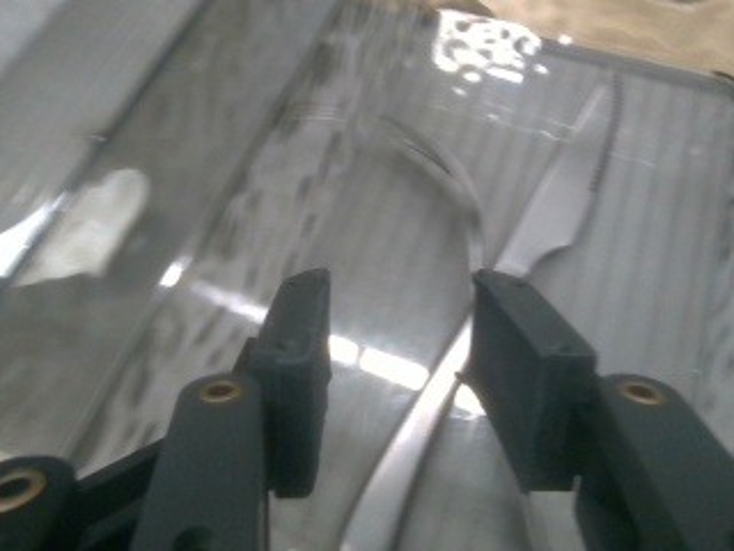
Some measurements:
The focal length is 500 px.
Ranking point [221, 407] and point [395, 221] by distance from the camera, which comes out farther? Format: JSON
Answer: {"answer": "point [395, 221]"}
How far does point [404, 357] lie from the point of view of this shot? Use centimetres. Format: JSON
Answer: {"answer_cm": 18.4}
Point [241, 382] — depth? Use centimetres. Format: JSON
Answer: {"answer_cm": 7.2}
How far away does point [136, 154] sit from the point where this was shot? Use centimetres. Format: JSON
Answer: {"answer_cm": 14.5}
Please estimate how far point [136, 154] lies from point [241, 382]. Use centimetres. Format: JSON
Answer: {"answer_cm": 10.2}
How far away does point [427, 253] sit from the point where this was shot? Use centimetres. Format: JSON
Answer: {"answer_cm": 20.0}
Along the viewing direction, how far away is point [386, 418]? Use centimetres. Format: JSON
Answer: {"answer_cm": 17.5}
